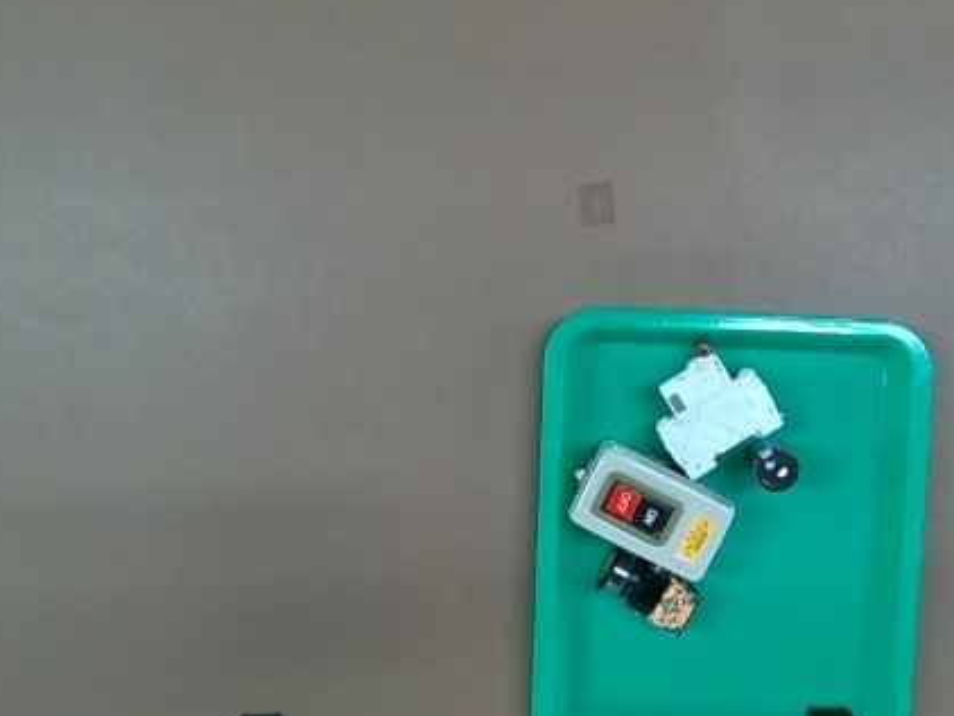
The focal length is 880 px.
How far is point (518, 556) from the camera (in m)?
0.625
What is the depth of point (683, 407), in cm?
58.2
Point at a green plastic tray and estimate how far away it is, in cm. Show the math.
Position in the image: (808, 613)
Edge pixels: (540, 541), (921, 559)
Span in the image = √((921 − 540)² + (559 − 541)²) = 381 px
Actual span ≈ 26.1 cm
Depth = focal length × actual span ÷ span in the image = 880 × 26.1 ÷ 381 = 60.3 cm
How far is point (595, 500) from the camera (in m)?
0.566
